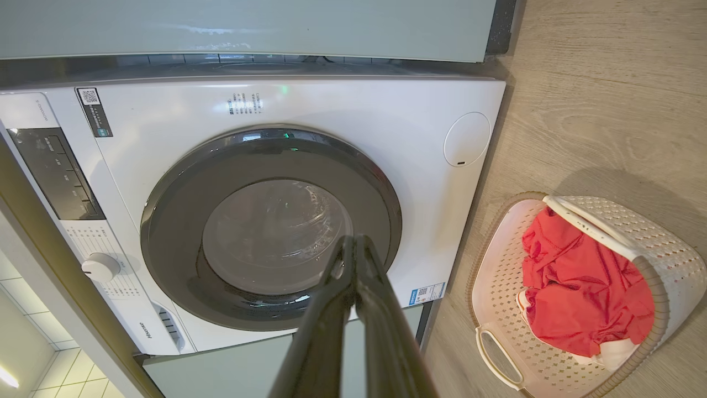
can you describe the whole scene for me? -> a white front-loading washing machine with a dark round door sits between pale green cabinets, and the view is turned sideways. on the wood-look floor there's a light-colored laundry basket with red fabric in it. a dark gripper reaches in from the edge of the photo.
Range to the basket seen at [497, 276] in mm? -> ~498mm
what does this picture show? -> it shows a robot gripper in front of a white washing machine, with a basket of red laundry on the floor nearby.
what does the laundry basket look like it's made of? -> it looks like it's made of plastic.
